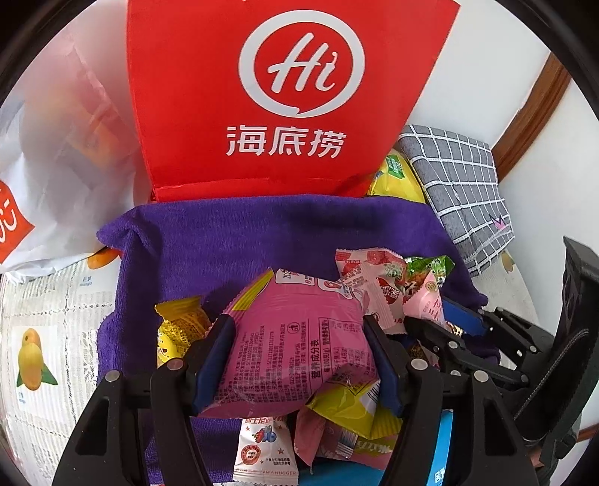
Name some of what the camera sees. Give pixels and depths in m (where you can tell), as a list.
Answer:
- red paper bag (291, 94): 0.127 m
- white plastic bag (55, 150)
- fruit-print tablecloth (37, 337)
- yellow packet (179, 329): 0.107 m
- puffy pink snack packet (291, 359): 0.083 m
- purple towel (224, 243): 0.198 m

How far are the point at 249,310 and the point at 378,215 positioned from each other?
18.6 cm

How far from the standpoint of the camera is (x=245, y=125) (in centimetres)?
14.2

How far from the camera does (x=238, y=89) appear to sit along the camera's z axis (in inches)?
4.54

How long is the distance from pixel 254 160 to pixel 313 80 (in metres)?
0.080

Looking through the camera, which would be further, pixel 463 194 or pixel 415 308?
pixel 463 194

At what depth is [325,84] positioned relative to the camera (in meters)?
0.124

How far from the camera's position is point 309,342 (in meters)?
0.089

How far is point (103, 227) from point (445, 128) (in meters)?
0.511

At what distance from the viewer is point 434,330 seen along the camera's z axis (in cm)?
13.6

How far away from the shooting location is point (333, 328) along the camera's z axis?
0.095 m

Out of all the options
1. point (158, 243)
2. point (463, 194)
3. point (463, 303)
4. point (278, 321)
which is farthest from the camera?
point (463, 194)

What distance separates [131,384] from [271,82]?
7.05 inches

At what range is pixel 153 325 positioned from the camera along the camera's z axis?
142 mm

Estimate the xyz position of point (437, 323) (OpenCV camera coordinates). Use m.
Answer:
(0.110, 0.050, 0.149)

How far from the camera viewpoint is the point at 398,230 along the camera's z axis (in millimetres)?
244

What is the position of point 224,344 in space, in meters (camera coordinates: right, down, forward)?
(-0.030, 0.036, 0.089)

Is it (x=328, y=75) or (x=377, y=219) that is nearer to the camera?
(x=328, y=75)
